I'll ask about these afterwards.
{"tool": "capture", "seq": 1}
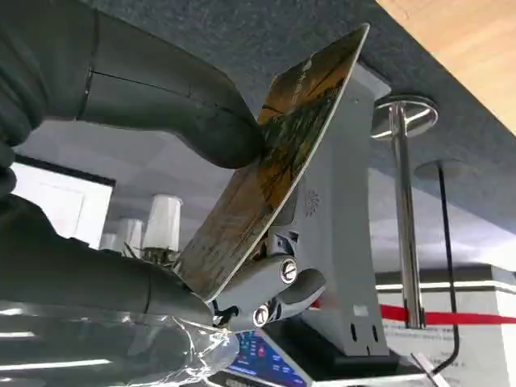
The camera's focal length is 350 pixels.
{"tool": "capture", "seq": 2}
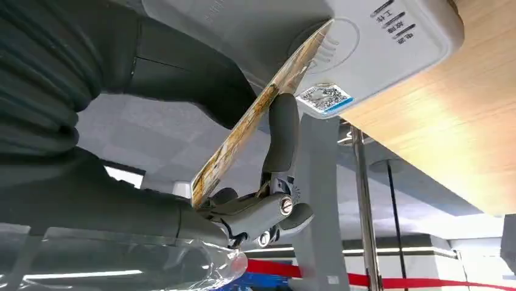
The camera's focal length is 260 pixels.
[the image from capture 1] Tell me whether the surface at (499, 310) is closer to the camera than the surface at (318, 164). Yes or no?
no
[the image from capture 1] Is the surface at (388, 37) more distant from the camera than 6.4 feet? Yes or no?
no
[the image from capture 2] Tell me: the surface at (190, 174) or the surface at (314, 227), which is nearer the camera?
The surface at (314, 227) sits closer.
